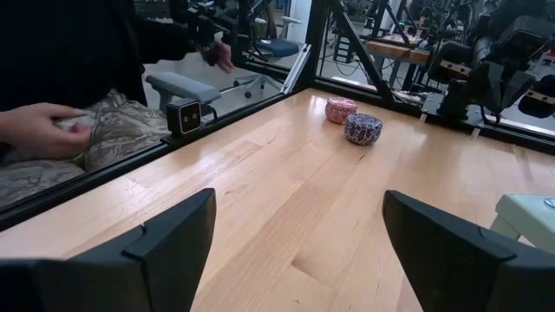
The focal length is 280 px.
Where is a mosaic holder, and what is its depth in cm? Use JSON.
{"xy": [362, 128], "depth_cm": 47.2}
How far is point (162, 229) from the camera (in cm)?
7.2
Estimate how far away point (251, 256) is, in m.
0.260
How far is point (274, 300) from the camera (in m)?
0.225
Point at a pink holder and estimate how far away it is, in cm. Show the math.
Pixel: (341, 109)
Edge pixels: (337, 123), (343, 98)
Span in the image = sqrt((343 - 337)^2 + (123 - 98)^2) = 26 px
True span: about 5.1 cm
Distance from the camera = focal length * true span / span in the image = 280 * 5.1 / 26 = 54.9 cm
